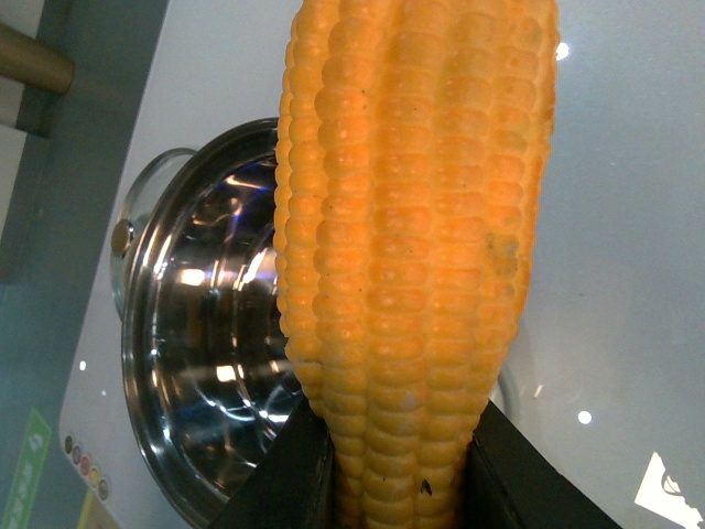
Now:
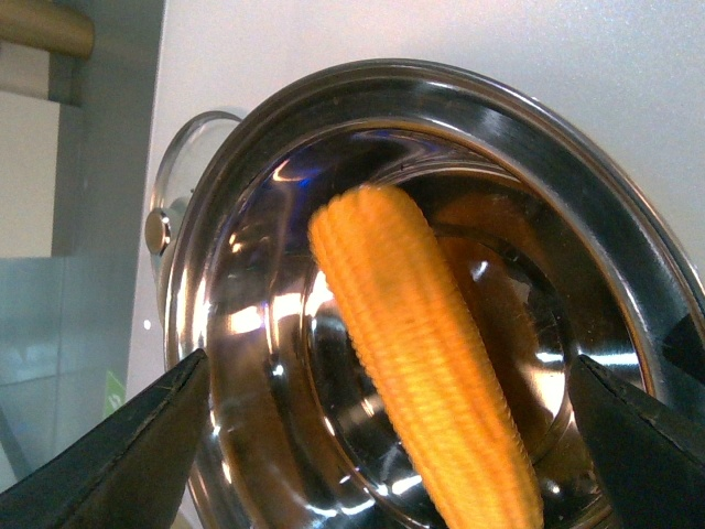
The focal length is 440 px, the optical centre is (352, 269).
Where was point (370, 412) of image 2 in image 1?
[275, 373]
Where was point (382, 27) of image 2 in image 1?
hidden
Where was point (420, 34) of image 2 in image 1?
hidden
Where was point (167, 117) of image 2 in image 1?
[142, 149]
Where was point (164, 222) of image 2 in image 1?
[130, 230]
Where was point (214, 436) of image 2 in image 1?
[152, 369]
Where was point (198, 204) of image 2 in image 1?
[163, 200]
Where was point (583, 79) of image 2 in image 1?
hidden
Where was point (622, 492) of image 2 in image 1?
on the gripper
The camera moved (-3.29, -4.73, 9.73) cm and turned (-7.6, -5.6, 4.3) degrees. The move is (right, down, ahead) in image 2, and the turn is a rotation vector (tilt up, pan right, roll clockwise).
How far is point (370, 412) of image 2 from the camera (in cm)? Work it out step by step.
Same point in image 1: (275, 373)
Lens distortion: small
Corrected for the turn = (275, 373) rotated by (7.6, 5.6, -4.3) degrees = (326, 316)
Parallax in y = 316 - 412 = -96 px
Pixels from centre = 316 - 269 = 47 px
Depth = (focal length * move down - pixels from centre * move ahead) / parallax = (440 * (-4.73) - 47 * 9.73) / (-96) = (-2081.2 - 457.31) / (-96) = -2538.51 / (-96) = 26.4 cm
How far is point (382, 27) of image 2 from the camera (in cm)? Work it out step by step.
Same point in image 1: hidden, so can't triangulate
Depth ~ 27.8 cm
